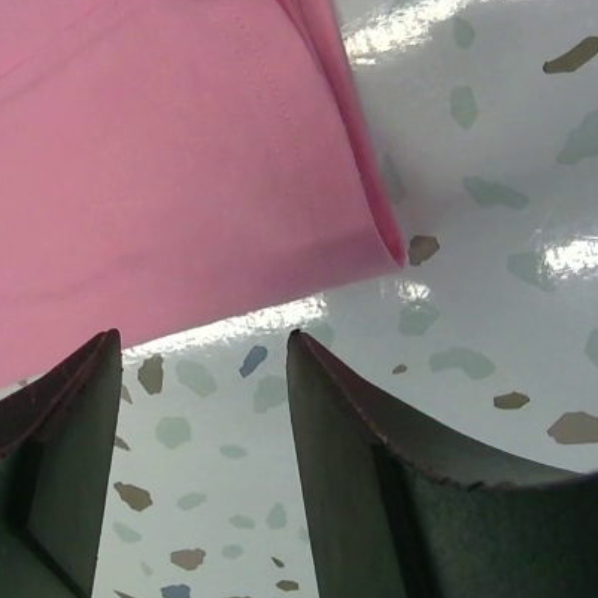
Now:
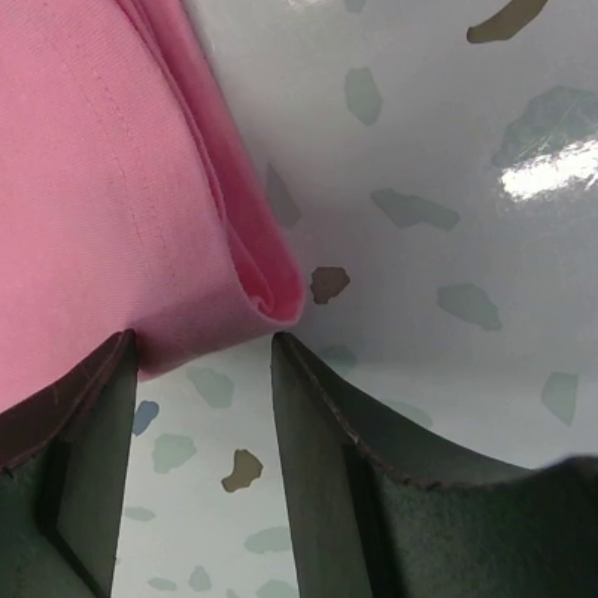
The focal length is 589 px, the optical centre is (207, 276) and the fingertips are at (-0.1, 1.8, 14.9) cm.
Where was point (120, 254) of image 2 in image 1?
[265, 214]
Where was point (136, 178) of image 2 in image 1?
[291, 154]
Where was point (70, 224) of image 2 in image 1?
[228, 190]
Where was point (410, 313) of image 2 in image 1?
[485, 275]
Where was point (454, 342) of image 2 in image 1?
[517, 300]
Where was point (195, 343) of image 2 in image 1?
[329, 277]
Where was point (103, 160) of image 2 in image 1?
[264, 141]
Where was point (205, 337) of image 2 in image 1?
[339, 272]
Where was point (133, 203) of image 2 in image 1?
[286, 172]
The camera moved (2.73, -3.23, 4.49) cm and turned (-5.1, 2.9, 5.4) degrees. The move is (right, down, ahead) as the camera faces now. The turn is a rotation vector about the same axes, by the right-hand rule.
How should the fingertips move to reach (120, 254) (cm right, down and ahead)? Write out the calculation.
Match in image 1: (265, 214)
Lens distortion: small
Without the rotation = (265, 214) rotated by (5.1, -2.9, -5.4) degrees = (227, 157)
Shift in x = 227 − 120 = 107 px
Pixels from centre = 227 − 207 = 20 px
Depth = (focal length × move right − pixels from centre × move ahead) / shift = (589 × 2.73 − 20 × 4.49) / 107 = (1607.97 − 89.8) / 107 = 1518.17 / 107 = 14.2 cm
Right of the camera = (x − centre x) × depth / focal length = (120 − 207) × 14.2 / 589 = -2.1 cm
Down from the camera = (y − centre y) × depth / focal length = (254 − 276) × 14.2 / 589 = -0.5 cm
Offset = (right, down, depth) − fingertips = (-2.1, -0.5, 14.2) − (-0.1, 1.8, 14.9) = (-2.0, -2.3, -0.7) cm
Is that point where the fingertips would close? no
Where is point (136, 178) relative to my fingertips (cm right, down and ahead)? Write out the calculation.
Match in image 1: (291, 154)
Lens distortion: small
Without the rotation = (291, 154) rotated by (5.1, -2.9, -5.4) degrees = (248, 93)
Shift in x = 248 − 136 = 112 px
Pixels from centre = 248 − 207 = 41 px
Depth = (focal length × move right − pixels from centre × move ahead) / shift = (589 × 2.73 − 41 × 4.49) / 112 = (1607.97 − 184.09) / 112 = 1423.88 / 112 = 12.7 cm
Right of the camera = (x − centre x) × depth / focal length = (136 − 207) × 12.7 / 589 = -1.5 cm
Down from the camera = (y − centre y) × depth / focal length = (178 − 276) × 12.7 / 589 = -2.1 cm
Offset = (right, down, depth) − fingertips = (-1.5, -2.1, 12.7) − (-0.1, 1.8, 14.9) = (-1.4, -3.9, -2.2) cm
Is that point where the fingertips would close? no
